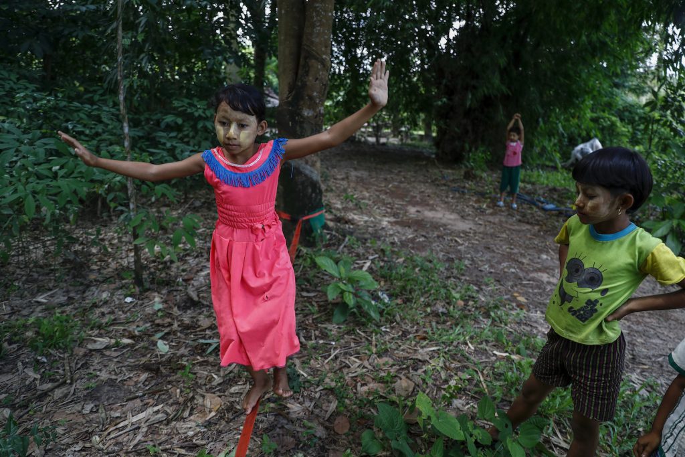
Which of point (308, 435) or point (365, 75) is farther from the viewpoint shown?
point (365, 75)

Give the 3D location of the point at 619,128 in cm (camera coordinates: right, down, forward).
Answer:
(821, -297, 1291)

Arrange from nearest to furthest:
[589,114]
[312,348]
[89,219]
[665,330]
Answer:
[312,348]
[665,330]
[89,219]
[589,114]

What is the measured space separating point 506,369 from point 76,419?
8.31 feet

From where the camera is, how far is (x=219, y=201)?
228 centimetres

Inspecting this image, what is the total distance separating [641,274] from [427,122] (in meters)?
9.90

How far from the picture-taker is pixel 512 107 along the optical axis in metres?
10.2

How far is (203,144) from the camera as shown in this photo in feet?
13.6

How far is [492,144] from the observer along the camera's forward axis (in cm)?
1070

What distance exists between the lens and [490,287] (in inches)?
158

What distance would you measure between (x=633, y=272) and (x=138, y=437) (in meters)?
2.45

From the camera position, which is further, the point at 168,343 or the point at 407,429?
the point at 168,343

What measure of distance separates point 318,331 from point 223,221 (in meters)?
1.21

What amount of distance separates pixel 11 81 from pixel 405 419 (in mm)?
4267

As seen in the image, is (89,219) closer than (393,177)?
Yes

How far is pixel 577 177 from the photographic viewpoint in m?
1.69

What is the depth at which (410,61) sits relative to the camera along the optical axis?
923cm

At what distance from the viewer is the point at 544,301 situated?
3.92m

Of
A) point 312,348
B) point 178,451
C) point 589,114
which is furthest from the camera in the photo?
point 589,114

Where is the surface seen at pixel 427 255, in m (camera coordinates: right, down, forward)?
(0.87, 0.28, 4.46)

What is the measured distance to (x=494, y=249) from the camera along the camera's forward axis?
5.09m

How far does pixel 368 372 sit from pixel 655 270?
1.68m

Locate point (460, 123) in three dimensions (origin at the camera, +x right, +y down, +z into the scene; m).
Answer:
(2.81, -2.50, 10.36)
